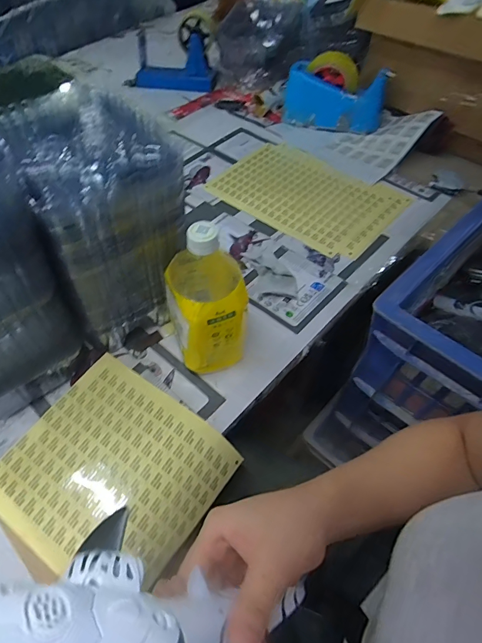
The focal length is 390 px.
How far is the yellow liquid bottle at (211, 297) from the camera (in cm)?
45.5
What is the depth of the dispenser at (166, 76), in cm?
94.4
